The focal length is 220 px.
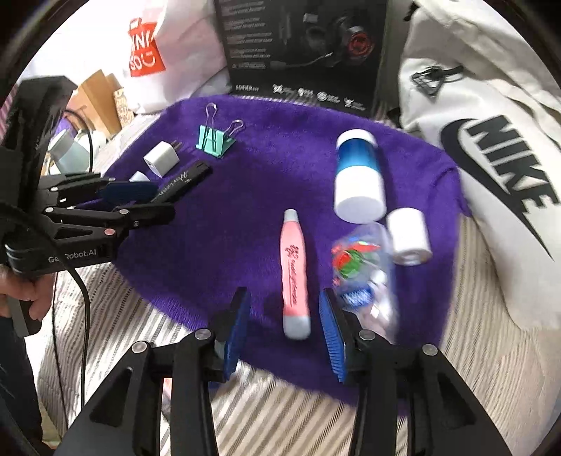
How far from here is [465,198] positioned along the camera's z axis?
14.3 centimetres

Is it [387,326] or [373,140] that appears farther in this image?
[373,140]

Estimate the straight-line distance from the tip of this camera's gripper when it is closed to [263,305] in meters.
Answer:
0.02

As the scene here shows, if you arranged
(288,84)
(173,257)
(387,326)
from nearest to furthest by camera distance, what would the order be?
(387,326) → (173,257) → (288,84)

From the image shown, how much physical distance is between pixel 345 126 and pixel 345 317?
16.7 centimetres

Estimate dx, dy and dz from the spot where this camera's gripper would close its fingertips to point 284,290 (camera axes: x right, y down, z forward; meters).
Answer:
(-0.002, -0.004, 0.000)

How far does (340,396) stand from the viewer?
0.10 metres

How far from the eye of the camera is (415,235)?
120 millimetres

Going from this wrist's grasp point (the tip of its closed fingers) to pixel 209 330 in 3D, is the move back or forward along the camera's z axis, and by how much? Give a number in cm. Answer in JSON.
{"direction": "back", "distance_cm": 5.2}

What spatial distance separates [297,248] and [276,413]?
0.11 metres

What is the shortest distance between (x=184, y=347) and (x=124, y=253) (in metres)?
0.15

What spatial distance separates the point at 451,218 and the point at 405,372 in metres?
0.12

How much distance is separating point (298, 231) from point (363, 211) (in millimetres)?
47

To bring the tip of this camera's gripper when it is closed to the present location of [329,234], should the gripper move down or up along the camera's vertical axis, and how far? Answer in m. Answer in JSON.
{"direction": "up", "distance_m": 0.040}

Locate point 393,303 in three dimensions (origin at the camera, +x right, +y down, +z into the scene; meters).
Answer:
(0.057, 0.034, 0.098)

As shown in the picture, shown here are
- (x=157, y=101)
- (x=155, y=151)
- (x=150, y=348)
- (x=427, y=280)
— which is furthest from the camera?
(x=157, y=101)

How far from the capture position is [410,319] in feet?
0.38

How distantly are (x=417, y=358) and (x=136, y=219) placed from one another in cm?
18.7

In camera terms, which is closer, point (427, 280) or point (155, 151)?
point (427, 280)

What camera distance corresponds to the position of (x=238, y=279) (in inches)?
5.74

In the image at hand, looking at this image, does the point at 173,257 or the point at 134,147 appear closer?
the point at 173,257

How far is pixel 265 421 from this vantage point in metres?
0.10

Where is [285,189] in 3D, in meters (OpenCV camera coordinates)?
(0.001, -0.040, 0.176)

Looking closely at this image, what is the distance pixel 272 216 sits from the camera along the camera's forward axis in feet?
0.54

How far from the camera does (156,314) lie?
0.14 m

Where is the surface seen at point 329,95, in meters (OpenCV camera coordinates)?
(0.055, -0.177, 0.221)

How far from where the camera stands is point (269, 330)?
0.13 meters
